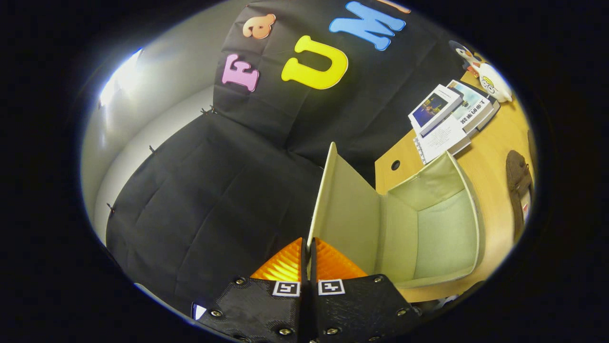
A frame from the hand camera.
Prompt: Give the 3D distance separating the spot at 383,142 and the spot at 246,220. In centimeters, please. Digits only.
Response: 85.5

Prompt: camera to the spot at 438,208 longer than camera to the spot at 271,180? Write 1 for yes and 0 for no.
Response: 0

Prompt: Between the spot at 441,185 and the spot at 438,208, how far is it? In centimeters, please. Digits only.
Response: 8.7

Prompt: Tell me the distance from the viewpoint to the spot at 383,142. In centimeters, please. Digits only.
Response: 77.6

Prompt: the depth at the spot at 246,220? In centimeters, please. Digits only.
Response: 68.4

Prompt: The spot at 271,180 from the spot at 366,130, distance? In centimeters, please. Digits only.
Response: 60.6

Prompt: Find the distance between the spot at 441,185 and the camera. In centimeters, please. Digits only.
Response: 26.7

Prompt: Tell me the distance from the viewpoint to the spot at 366,130. In centimeters, please. Digits only.
Response: 76.3

